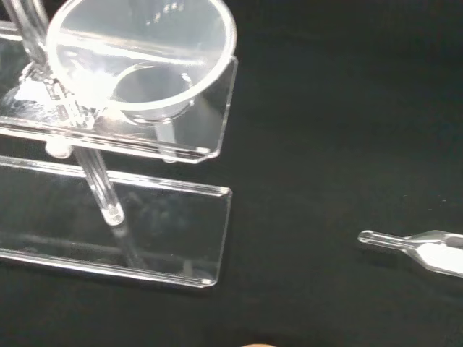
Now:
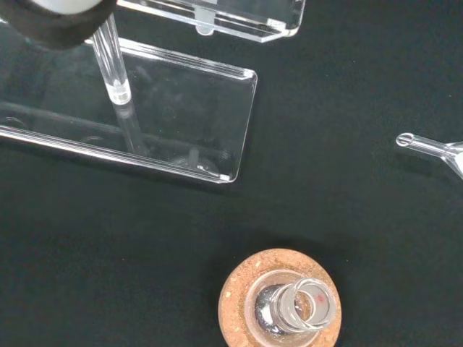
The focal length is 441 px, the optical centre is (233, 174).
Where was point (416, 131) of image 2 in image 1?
[375, 228]
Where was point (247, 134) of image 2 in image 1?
[225, 241]
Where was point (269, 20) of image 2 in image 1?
[197, 148]
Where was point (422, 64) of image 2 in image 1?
[375, 171]
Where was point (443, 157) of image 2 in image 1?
[404, 250]
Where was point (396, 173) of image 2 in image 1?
[363, 267]
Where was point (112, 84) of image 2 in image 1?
[106, 208]
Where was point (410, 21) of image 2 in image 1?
[361, 137]
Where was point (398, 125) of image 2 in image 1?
[359, 224]
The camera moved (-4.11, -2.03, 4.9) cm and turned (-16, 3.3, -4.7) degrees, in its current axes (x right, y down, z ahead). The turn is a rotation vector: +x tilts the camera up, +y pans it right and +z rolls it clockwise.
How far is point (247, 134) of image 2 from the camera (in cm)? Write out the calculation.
Match in image 1: (225, 241)
Lens distortion: small
With the camera's turn undone = (225, 241) rotated by (16, -3.3, 4.7) degrees = (199, 115)
Parallax in x = 199 - 247 = -48 px
Pixels from centre = 199 - 233 = -34 px
Depth = (focal length * move right - pixels from centre * move ahead) / parallax = (441 * (-4.11) - (-34) * 4.9) / (-48) = (-1812.51 - (-166.6)) / (-48) = -1645.91 / (-48) = 34.3 cm
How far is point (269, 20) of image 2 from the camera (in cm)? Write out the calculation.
Match in image 1: (197, 148)
Lens distortion: small
With the camera's turn undone = (197, 148) rotated by (16, -3.3, 4.7) degrees = (176, 14)
Parallax in x = 176 - 269 = -93 px
Pixels from centre = 176 - 233 = -57 px
Depth = (focal length * move right - pixels from centre * move ahead) / parallax = (441 * (-4.11) - (-57) * 4.9) / (-93) = (-1812.51 - (-279.3)) / (-93) = -1533.21 / (-93) = 16.5 cm
